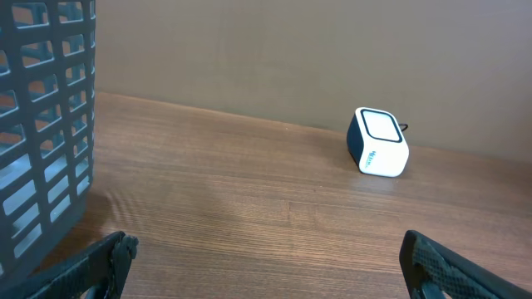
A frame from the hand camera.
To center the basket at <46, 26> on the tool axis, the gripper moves 0.140 m to the left and 0.068 m up.
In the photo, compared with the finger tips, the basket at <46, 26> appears higher.
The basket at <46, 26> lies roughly 0.194 m from the fingertips.
